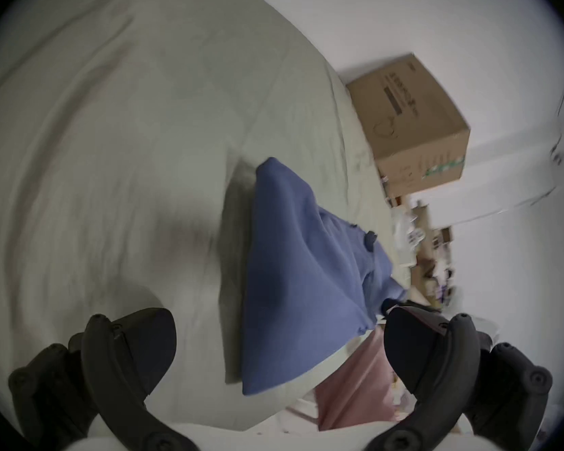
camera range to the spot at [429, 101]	24.4 inches
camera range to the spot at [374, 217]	19.3 inches
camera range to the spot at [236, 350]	4.6 inches
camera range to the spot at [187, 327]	3.8 inches
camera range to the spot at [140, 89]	3.6 inches
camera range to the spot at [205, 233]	4.8 inches
